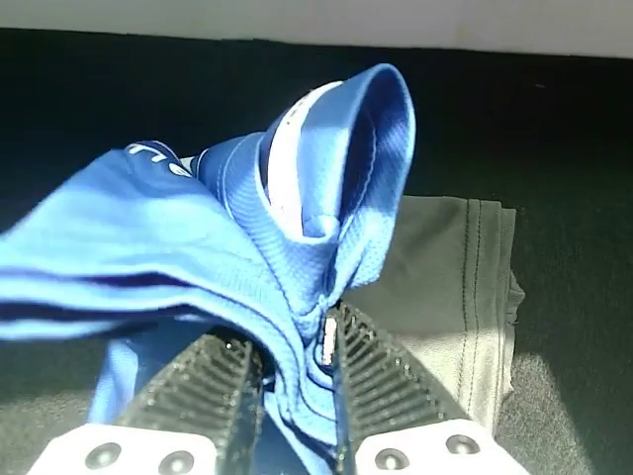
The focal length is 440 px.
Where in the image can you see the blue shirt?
(199, 248)

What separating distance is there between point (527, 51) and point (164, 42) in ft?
0.858

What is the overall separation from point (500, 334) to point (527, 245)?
6.4 centimetres

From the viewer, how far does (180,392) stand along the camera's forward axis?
90 mm

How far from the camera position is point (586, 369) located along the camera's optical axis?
27.4cm

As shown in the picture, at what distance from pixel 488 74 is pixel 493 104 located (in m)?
0.025

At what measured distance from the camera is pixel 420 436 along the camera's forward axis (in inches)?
3.09

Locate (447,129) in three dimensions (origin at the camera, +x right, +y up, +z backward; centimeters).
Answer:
(8.4, 7.6, -31.1)

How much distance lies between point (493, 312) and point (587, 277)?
76mm

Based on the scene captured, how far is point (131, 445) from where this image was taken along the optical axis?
0.243ft

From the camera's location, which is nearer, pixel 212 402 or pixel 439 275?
pixel 212 402

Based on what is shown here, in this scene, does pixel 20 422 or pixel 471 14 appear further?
pixel 471 14

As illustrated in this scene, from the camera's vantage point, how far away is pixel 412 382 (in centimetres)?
9.4

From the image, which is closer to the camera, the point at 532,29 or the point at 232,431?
the point at 232,431

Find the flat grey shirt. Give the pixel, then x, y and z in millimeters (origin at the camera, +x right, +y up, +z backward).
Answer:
[455, 287], at (77, -30, -269)

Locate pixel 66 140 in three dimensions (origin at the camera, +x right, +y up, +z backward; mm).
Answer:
(-155, 58, -267)

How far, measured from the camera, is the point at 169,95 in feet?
0.944

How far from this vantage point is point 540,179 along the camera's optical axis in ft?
1.015

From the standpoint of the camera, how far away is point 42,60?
0.281m
